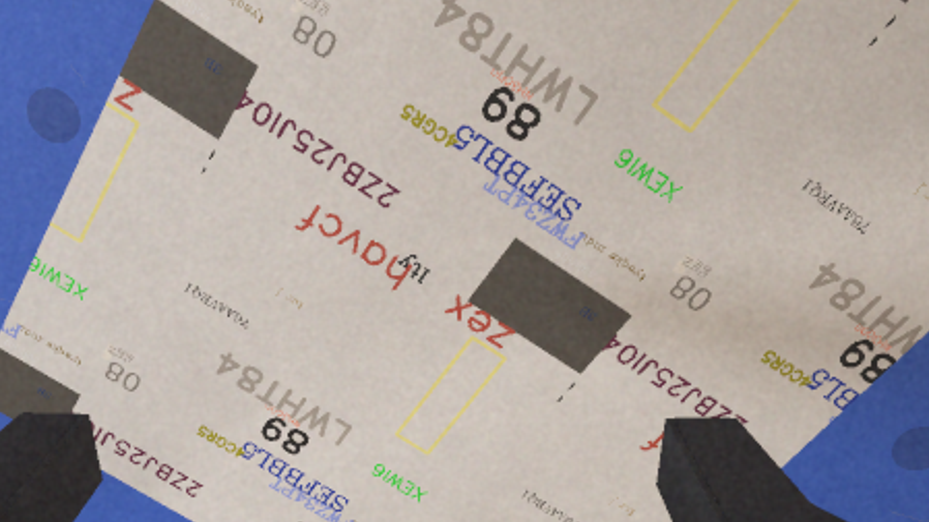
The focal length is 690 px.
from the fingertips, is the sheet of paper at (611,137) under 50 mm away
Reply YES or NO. NO
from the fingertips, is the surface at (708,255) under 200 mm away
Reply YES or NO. YES
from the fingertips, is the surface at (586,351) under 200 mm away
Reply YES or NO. YES
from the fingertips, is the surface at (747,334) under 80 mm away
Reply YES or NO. NO
